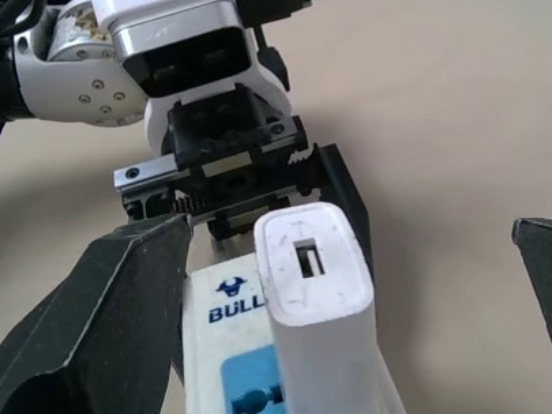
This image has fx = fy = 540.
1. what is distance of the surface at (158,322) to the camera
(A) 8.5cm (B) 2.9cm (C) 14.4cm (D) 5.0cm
A
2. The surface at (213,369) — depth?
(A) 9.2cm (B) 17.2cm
B
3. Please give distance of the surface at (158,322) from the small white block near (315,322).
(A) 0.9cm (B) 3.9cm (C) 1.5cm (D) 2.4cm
B
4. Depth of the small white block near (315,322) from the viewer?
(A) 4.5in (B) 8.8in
A
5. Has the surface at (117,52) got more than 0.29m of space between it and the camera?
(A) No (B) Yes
A
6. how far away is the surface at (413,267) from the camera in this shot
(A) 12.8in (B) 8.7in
B
